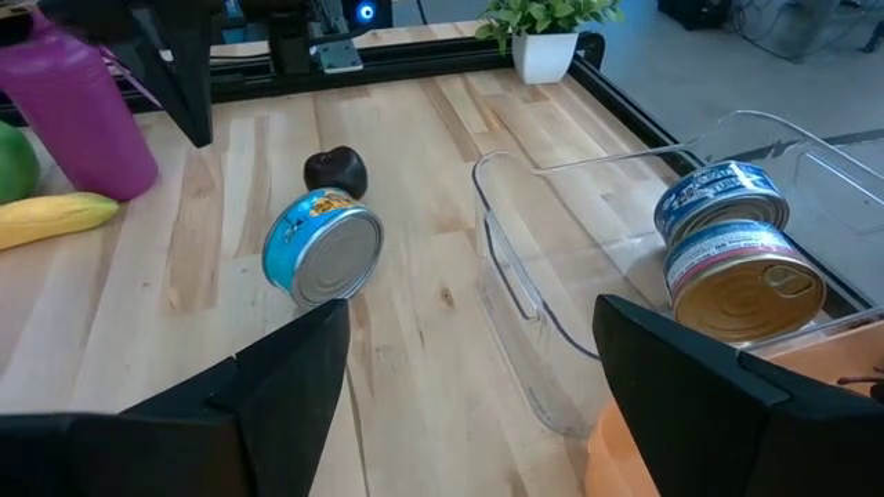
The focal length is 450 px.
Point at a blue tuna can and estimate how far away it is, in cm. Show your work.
Location: (323, 243)
Endpoints: (286, 290), (362, 204)
Apparent span = √((362 - 286)² + (290 - 204)²) = 115 px
Real span ≈ 7.5 cm
Depth = focal length × real span / apparent span = 450 × 7.5 / 115 = 29.3 cm
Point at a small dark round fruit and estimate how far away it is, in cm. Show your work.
Location: (336, 170)
Endpoints: (305, 164), (366, 175)
Apparent span = √((366 - 305)² + (175 - 164)²) = 62 px
Real span ≈ 5.4 cm
Depth = focal length × real span / apparent span = 450 × 5.4 / 62 = 39.2 cm
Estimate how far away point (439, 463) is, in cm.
26.2
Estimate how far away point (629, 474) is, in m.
0.256
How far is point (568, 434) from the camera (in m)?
0.275
